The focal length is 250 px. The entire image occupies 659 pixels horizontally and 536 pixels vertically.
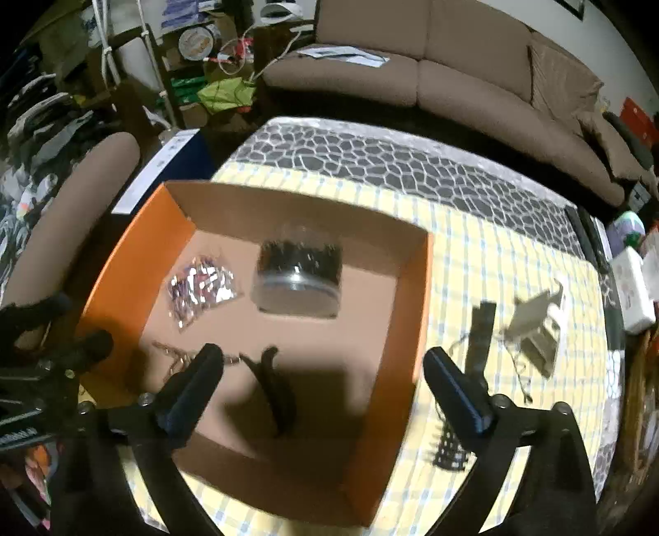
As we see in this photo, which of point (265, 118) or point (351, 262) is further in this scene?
point (265, 118)

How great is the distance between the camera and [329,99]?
0.806 meters

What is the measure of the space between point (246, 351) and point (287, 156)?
32.2 centimetres

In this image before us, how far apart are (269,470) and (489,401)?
0.689 ft

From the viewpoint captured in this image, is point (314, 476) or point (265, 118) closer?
point (314, 476)

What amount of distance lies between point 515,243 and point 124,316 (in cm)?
54.3

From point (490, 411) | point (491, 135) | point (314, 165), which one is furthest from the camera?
point (491, 135)

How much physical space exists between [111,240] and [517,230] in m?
0.995

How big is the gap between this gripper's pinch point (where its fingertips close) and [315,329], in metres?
0.129

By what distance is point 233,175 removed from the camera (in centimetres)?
37.6

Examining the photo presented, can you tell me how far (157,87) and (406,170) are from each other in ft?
4.232

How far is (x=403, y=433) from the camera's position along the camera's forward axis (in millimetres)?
127

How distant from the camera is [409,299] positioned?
0.209 m

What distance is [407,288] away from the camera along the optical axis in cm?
22.4

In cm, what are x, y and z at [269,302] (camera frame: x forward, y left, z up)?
(23.0, 5.0, -2.8)

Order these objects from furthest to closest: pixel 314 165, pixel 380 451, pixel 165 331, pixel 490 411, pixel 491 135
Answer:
pixel 491 135
pixel 314 165
pixel 165 331
pixel 380 451
pixel 490 411

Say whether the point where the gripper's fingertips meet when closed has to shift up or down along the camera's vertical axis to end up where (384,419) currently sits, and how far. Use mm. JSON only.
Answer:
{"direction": "down", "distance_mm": 73}

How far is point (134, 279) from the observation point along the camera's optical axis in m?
0.229

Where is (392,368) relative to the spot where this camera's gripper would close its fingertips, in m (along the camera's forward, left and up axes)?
(0.064, -0.055, -0.042)

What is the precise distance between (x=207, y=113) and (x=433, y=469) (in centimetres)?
161.0

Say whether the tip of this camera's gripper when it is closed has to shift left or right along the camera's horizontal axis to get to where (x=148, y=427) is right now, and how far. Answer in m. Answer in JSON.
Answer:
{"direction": "left", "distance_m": 0.053}

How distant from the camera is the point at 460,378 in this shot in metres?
0.080

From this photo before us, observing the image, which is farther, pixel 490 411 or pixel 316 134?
pixel 316 134

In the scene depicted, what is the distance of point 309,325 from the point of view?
10.16 inches

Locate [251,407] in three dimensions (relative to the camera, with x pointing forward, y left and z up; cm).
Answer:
(21.6, 7.0, -13.1)

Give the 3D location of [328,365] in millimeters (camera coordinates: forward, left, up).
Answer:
(238, -4, -90)

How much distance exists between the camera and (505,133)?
0.653 meters
